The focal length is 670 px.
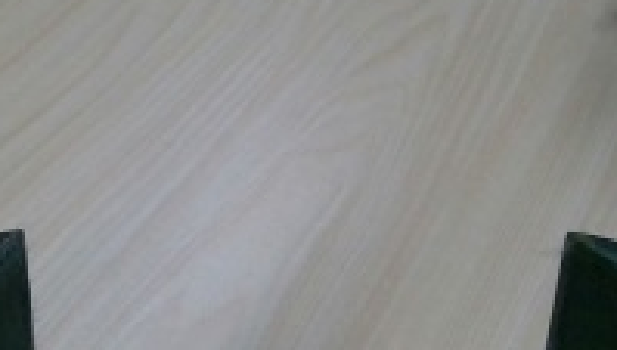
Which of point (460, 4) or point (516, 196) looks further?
point (460, 4)

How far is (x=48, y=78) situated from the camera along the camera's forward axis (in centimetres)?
31.9

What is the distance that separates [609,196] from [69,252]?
0.237 meters

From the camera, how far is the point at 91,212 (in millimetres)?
277

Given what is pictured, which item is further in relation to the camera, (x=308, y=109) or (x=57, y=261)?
(x=308, y=109)

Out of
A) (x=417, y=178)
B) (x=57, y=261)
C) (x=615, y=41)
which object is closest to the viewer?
(x=57, y=261)

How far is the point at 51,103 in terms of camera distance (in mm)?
310

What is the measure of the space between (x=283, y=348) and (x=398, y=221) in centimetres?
7.8

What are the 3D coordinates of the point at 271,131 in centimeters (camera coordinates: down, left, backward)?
(-2.0, 1.8, -31.5)

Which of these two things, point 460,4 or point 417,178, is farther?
point 460,4

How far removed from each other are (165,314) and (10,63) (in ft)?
0.520

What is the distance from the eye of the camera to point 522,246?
0.294 m

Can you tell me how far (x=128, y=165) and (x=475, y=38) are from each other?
194 millimetres

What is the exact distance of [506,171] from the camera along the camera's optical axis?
1.041 feet

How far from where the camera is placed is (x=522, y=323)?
0.272 metres

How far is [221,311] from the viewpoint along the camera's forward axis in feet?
0.847

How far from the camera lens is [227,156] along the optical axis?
11.93 inches

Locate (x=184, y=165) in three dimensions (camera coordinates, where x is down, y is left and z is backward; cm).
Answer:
(-0.4, 5.6, -29.7)

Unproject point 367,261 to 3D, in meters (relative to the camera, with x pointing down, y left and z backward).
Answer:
(0.036, -0.023, -0.280)

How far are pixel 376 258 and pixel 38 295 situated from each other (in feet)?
0.451

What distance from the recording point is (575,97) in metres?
0.351

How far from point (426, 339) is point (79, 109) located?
186 mm

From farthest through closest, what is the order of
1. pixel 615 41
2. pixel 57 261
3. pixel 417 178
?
pixel 615 41 → pixel 417 178 → pixel 57 261
